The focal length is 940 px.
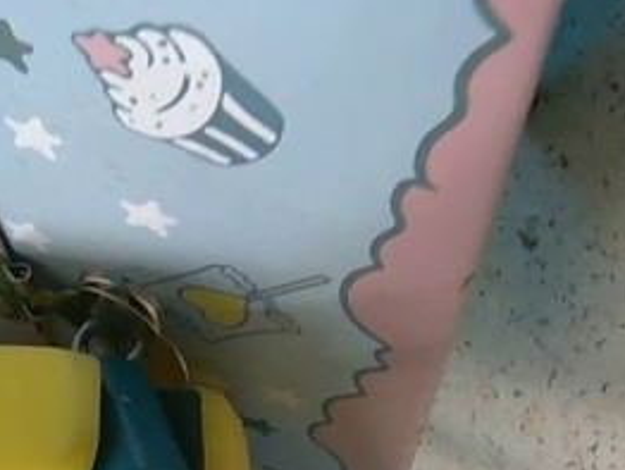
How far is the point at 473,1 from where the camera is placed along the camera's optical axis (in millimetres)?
69

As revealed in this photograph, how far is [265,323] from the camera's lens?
0.112 meters

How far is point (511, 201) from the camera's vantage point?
0.836 feet

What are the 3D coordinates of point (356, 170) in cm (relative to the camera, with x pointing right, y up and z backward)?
(0.4, 0.6, -8.5)

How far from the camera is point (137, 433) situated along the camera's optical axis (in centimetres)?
10.2

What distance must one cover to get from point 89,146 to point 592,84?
16.5 centimetres

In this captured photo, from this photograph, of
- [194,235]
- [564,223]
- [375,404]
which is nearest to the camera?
[194,235]

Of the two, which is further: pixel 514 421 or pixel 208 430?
pixel 514 421

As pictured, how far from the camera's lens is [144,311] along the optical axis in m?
0.116

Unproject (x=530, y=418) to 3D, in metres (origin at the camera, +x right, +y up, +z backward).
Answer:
(0.054, -0.047, -0.243)

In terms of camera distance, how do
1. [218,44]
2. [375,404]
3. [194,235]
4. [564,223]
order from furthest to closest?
[564,223] > [375,404] > [194,235] > [218,44]

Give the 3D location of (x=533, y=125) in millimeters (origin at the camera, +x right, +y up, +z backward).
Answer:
(54, 27, -249)

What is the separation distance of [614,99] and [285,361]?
13.4 centimetres

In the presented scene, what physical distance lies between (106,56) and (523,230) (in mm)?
185

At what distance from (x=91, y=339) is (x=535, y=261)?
152mm

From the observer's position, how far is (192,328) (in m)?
0.117

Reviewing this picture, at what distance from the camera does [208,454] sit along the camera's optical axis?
0.377ft

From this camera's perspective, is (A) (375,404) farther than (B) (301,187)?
Yes

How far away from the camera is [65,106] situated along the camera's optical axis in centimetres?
8.6

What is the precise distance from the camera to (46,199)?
100 mm

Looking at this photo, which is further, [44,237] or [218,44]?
[44,237]

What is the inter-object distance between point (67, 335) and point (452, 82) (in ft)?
0.227

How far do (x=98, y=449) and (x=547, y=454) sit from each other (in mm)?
160
